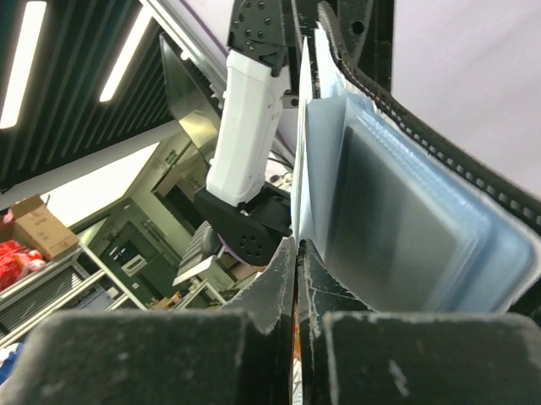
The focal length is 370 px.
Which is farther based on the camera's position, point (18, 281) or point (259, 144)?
point (18, 281)

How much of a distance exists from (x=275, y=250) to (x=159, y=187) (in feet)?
14.06

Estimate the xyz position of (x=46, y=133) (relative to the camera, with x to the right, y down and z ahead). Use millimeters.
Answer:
(-1882, -581, 3231)

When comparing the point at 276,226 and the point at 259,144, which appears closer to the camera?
the point at 259,144

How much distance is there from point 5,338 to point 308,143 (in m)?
3.68

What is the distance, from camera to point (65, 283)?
3.35m

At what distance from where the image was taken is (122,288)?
3435 millimetres

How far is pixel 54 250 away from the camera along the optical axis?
10.221 feet

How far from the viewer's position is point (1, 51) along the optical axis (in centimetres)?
234.6

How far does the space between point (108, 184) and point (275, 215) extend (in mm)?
4252

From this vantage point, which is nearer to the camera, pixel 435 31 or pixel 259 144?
pixel 259 144

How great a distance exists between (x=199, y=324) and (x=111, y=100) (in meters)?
3.96

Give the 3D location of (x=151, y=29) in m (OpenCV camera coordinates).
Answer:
(-1.004, -1.475, 3.199)

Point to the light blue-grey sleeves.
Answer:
(451, 244)

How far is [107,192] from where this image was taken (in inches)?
172.39

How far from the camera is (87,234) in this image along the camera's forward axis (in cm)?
447.1

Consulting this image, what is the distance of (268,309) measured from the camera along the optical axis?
0.258 feet

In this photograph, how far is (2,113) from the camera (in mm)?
2623
